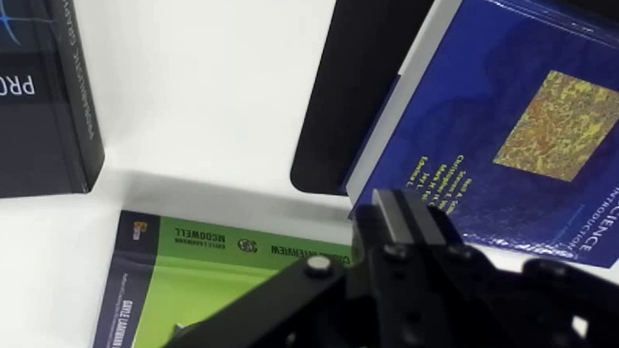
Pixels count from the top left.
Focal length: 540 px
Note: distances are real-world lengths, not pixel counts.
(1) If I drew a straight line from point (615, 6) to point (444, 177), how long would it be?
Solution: 6.5 inches
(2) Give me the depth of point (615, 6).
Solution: 14.9 inches
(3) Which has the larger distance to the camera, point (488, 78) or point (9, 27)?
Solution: point (488, 78)
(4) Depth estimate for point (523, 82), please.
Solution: 14.0 inches
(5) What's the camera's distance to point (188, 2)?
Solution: 12.8 inches
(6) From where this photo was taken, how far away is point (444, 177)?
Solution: 15.3 inches
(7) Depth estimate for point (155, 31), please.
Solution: 13.0 inches
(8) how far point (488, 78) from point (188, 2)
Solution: 7.6 inches
